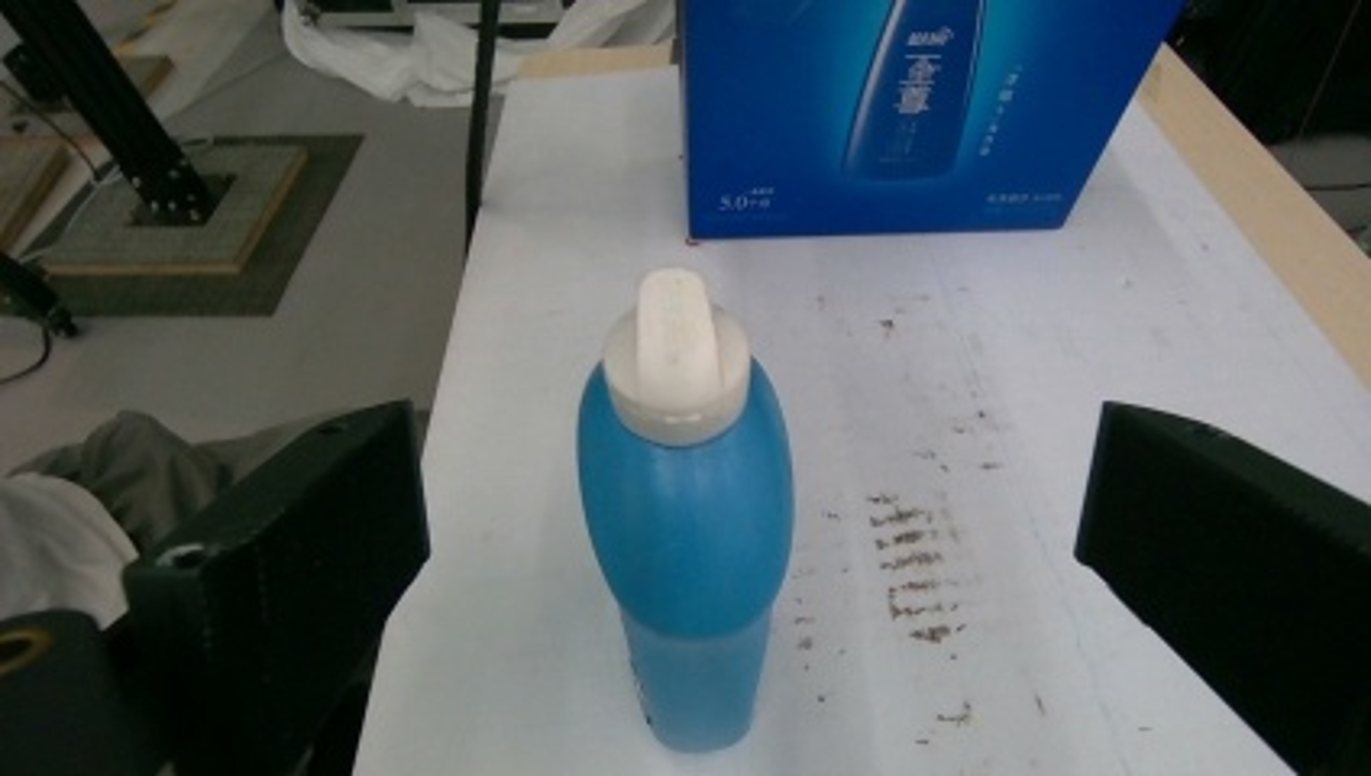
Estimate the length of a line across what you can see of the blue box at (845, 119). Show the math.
True size: about 24.2 cm
Opposite edges: (687, 119), (1117, 119)
Apparent size = 1117 - 687 = 430 px
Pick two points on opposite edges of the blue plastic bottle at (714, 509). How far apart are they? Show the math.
True size: about 4.8 cm
Opposite edges: (586, 509), (790, 509)
Apparent size = 790 - 586 = 204 px
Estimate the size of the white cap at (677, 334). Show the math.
True size: about 3.8 cm
Opposite edges: (677, 269), (677, 444)
Apparent size = 444 - 269 = 175 px
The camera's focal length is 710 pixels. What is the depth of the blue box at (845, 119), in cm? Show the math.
Depth = focal length * true size / apparent size = 710 * 24.2 / 430 = 40.0 cm
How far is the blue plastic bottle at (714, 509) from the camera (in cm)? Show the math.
Depth = focal length * true size / apparent size = 710 * 4.8 / 204 = 16.7 cm
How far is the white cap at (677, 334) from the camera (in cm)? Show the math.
Depth = focal length * true size / apparent size = 710 * 3.8 / 175 = 15.4 cm
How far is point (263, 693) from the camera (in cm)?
6.2
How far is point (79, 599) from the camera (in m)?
0.394
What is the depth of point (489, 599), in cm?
31.5
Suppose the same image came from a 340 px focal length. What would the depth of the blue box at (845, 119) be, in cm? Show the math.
Depth = focal length * true size / apparent size = 340 * 24.2 / 430 = 19.1 cm
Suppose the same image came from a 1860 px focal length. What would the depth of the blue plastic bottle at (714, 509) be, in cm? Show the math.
Depth = focal length * true size / apparent size = 1860 * 4.8 / 204 = 43.8 cm
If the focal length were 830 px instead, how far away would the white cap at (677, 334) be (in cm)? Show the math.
Depth = focal length * true size / apparent size = 830 * 3.8 / 175 = 18.0 cm
